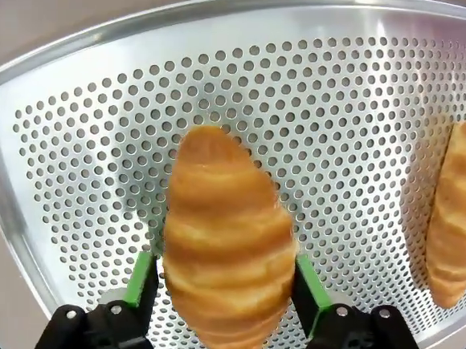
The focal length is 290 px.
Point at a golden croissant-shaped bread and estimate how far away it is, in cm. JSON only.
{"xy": [231, 248], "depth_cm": 11.0}
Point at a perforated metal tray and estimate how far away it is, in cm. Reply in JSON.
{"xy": [344, 87], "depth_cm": 13.5}
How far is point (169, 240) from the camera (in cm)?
11.9
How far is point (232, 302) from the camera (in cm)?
11.3
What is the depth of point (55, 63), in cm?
12.1
